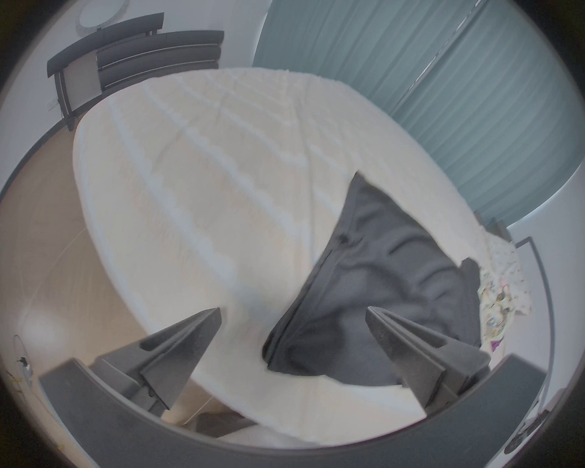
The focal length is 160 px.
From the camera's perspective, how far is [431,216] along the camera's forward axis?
0.33 meters

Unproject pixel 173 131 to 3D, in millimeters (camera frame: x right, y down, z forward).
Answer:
(-159, -138, 158)

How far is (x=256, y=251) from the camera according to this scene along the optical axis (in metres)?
0.14

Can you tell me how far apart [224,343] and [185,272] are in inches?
2.47

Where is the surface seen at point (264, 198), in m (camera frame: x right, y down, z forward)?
(-0.030, -0.038, 0.166)

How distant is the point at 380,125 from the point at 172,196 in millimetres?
762

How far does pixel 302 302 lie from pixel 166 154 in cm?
21.7

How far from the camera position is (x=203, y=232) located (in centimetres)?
12.7

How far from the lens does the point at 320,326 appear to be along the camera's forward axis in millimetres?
126

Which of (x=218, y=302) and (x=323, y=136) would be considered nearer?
(x=218, y=302)

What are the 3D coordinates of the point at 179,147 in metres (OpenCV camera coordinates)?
(-0.135, -0.105, 0.152)

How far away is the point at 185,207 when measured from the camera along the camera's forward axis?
0.13m

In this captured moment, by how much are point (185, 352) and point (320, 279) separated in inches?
4.77

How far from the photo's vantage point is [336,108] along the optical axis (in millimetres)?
419

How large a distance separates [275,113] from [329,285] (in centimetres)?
30.9

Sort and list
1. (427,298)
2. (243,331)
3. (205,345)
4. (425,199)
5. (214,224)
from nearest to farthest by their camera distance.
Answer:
(205,345), (243,331), (214,224), (427,298), (425,199)

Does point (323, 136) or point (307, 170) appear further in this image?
point (323, 136)

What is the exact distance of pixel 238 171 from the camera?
0.17 m

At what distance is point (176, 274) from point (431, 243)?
1.206ft

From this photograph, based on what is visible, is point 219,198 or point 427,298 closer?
point 219,198

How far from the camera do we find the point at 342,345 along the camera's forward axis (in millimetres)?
117

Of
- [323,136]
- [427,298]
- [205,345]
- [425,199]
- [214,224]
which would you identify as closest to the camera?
[205,345]

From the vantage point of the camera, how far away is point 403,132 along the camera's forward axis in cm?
76.6
